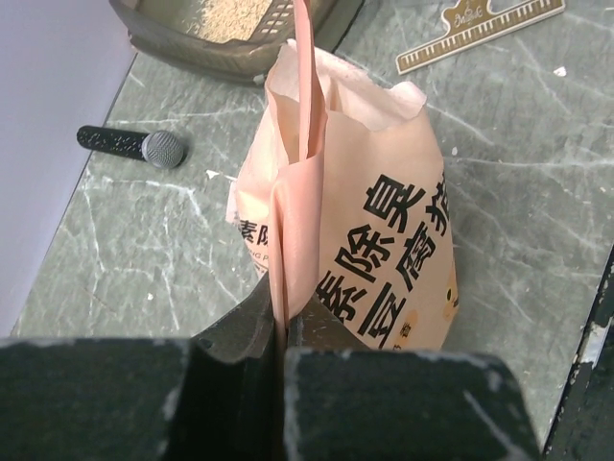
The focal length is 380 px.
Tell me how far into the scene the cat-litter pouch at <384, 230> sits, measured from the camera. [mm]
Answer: 175
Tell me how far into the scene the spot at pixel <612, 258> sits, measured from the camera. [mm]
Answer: 272
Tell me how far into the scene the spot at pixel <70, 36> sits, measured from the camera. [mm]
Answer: 587
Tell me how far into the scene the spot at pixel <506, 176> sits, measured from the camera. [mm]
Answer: 320
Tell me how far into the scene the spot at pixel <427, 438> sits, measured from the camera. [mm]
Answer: 29
